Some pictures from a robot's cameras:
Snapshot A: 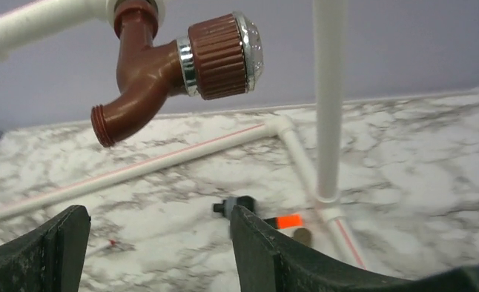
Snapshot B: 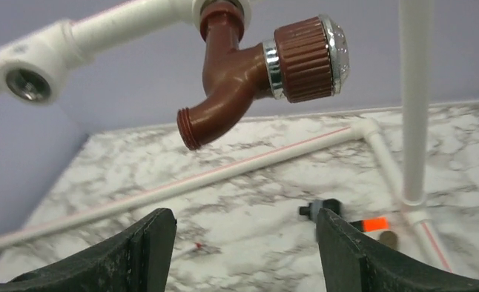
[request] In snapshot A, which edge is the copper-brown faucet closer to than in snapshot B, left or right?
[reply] left
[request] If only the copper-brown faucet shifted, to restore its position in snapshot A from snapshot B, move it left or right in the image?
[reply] left
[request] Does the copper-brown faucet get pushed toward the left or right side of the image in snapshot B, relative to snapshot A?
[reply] right
